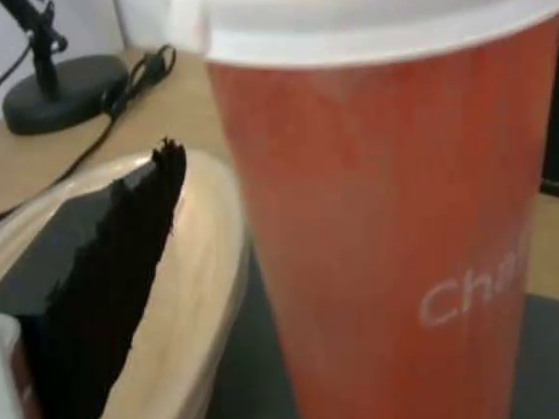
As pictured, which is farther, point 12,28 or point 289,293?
point 12,28

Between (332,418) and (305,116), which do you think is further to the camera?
(332,418)

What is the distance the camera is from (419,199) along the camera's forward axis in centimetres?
7.9

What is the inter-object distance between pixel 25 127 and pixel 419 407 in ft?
1.86

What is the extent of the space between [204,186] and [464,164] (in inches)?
8.53

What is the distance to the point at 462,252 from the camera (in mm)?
85

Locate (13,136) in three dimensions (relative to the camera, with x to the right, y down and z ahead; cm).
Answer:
(-30.3, -6.5, 57.4)

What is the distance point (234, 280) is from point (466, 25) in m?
0.15

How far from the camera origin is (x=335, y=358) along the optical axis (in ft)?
0.35

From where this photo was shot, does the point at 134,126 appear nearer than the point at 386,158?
No

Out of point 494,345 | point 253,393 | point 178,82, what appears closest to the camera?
point 494,345

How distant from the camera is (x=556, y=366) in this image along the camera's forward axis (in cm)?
22.4

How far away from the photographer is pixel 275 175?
0.291 feet

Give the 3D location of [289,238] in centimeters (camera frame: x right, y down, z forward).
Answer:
(0.2, 0.4, 9.6)

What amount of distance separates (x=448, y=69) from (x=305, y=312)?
0.173 feet

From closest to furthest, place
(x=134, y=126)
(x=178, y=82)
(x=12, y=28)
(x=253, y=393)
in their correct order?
(x=253, y=393) < (x=134, y=126) < (x=178, y=82) < (x=12, y=28)

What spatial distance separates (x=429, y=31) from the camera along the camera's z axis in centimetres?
6.5

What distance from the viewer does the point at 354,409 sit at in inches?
4.37

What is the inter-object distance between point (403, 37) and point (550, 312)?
23.2 cm

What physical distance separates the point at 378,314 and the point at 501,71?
4.2 cm

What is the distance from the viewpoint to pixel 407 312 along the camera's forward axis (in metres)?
0.09

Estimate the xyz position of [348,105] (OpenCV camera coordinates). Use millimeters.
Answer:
(11, -12, 73)

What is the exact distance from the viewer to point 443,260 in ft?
0.28
